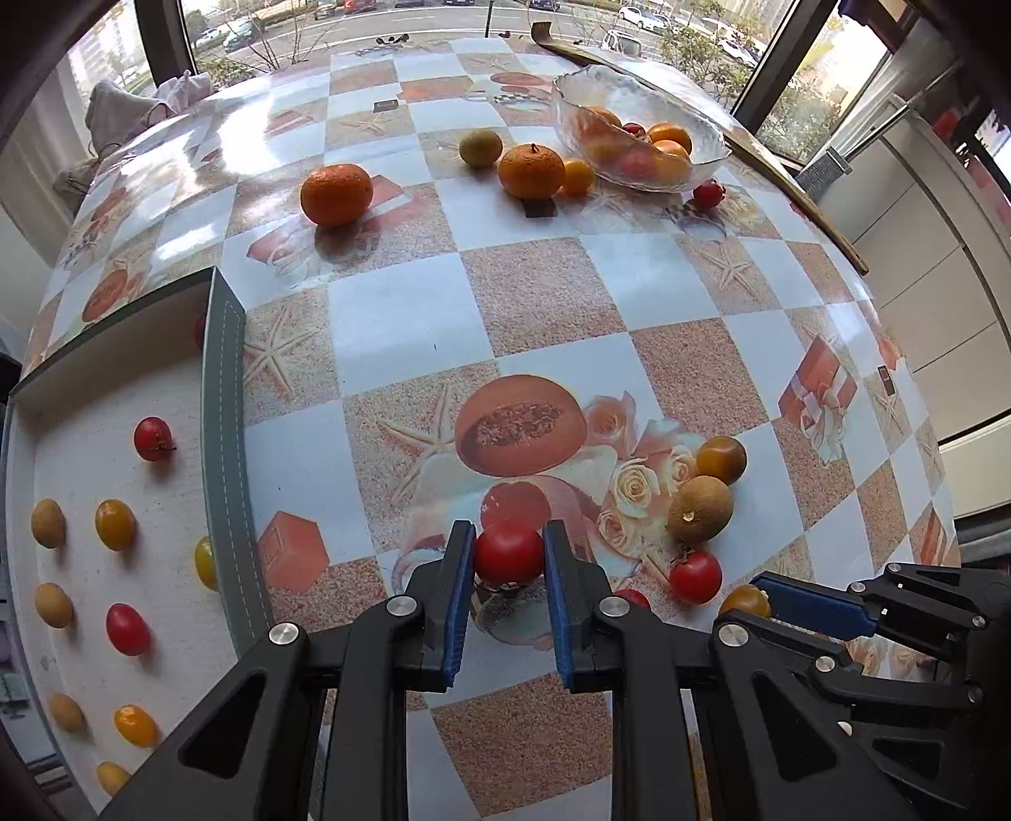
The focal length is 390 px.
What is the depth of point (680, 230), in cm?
20.8
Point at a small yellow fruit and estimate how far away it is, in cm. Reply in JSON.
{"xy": [578, 177], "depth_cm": 19.1}
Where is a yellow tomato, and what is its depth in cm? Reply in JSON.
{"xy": [744, 600], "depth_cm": 11.9}
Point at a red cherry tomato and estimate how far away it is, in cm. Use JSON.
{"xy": [508, 556], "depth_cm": 11.1}
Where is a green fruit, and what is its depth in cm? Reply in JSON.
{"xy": [481, 146], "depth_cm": 18.4}
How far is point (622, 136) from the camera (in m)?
0.162
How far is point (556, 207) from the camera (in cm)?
19.7
